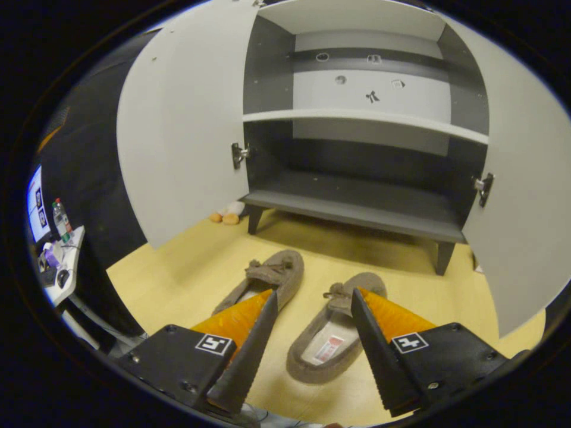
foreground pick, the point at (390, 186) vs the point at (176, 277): point at (176, 277)
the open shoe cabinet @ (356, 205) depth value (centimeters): 34.2
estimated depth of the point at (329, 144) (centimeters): 53.6
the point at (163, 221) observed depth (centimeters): 26.5
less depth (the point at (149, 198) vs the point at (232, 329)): point at (232, 329)
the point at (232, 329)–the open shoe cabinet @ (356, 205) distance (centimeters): 31.9
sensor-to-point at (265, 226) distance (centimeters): 51.1
